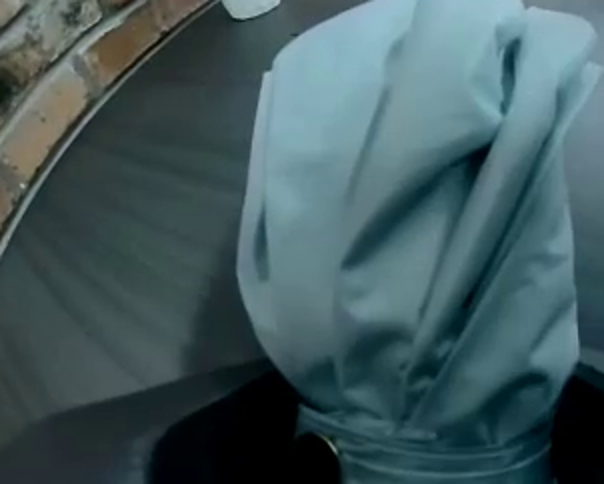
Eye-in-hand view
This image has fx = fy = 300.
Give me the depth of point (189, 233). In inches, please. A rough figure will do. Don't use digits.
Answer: seven inches
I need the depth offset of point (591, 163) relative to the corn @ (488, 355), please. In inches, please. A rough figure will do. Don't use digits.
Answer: not in frame
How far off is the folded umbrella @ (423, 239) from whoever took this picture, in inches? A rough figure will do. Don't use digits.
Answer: two inches
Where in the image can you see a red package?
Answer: not in view
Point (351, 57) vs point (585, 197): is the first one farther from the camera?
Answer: no
